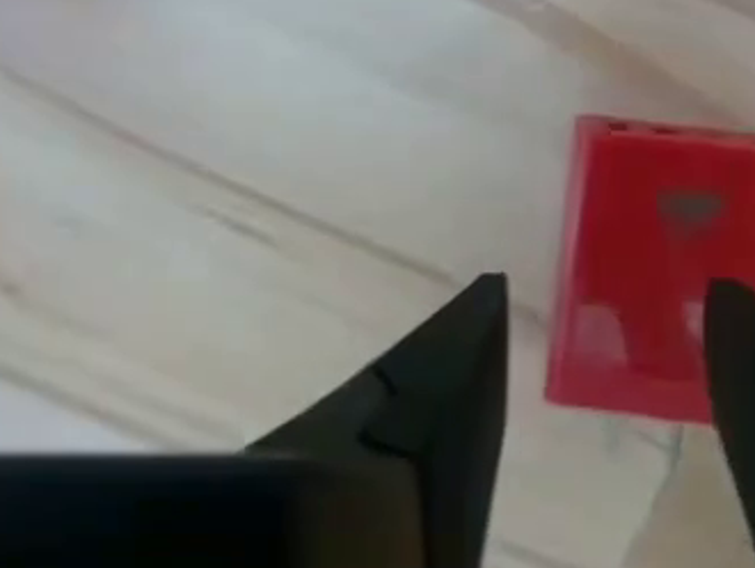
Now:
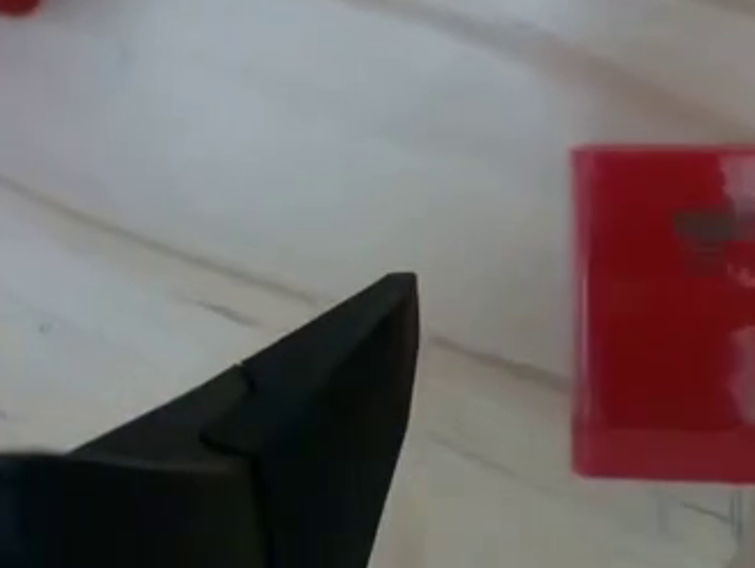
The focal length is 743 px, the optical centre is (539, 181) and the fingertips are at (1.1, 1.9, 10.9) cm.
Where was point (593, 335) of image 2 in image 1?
[576, 289]
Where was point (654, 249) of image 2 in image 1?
[637, 217]
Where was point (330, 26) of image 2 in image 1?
out of view
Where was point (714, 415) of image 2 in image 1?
[666, 366]
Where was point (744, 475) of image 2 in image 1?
[684, 414]
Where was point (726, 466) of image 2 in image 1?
[670, 406]
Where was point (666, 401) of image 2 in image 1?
[634, 348]
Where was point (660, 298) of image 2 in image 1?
[637, 260]
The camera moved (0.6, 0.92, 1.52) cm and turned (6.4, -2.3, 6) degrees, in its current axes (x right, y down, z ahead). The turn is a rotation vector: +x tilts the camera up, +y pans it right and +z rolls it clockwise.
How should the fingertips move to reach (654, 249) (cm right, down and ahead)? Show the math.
In image 1: (637, 217)
Lens distortion: small
Corrected for the turn = (637, 217) rotated by (-6.4, 2.3, -6) degrees = (676, 289)
Disparity in y = 289 - 249 = 40 px
Pixels from centre = 289 - 181 = 108 px
Depth = (focal length * move down - pixels from centre * move ahead) / disparity = (743 * 0.92 - 108 * 1.52) / 40 = (683.56 - 164.16) / 40 = 519.4 / 40 = 13.0 cm
Right of the camera = (x - centre x) * depth / focal length = (654 - 539) * 13.0 / 743 = 2.0 cm
Down from the camera = (y - centre y) * depth / focal length = (249 - 181) * 13.0 / 743 = 1.2 cm
From the fingertips = (right, down, depth) - fingertips = (2.0, 1.2, 13.0) - (1.1, 1.9, 10.9) = (0.9, -0.7, 2.1) cm
If I closed now, would that point be between the fingertips? no
